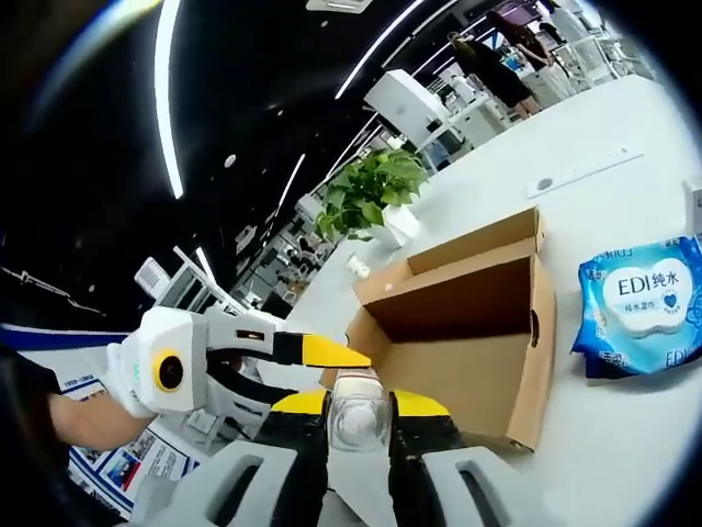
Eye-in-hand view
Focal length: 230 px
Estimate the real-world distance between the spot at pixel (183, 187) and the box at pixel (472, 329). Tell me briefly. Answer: 298.6 cm or so.
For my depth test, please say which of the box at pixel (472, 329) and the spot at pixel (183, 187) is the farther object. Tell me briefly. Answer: I think the spot at pixel (183, 187).
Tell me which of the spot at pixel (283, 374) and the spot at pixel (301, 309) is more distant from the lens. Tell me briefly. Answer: The spot at pixel (301, 309), I'd say.
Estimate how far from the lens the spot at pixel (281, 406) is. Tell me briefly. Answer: Looks like 8.1 cm.
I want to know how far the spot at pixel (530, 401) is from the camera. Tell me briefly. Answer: 10.8 cm.
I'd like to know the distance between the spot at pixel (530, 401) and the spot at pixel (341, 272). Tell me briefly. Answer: That's roughly 107.2 cm.
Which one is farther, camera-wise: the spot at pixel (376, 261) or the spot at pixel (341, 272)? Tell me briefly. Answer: That's the spot at pixel (341, 272).
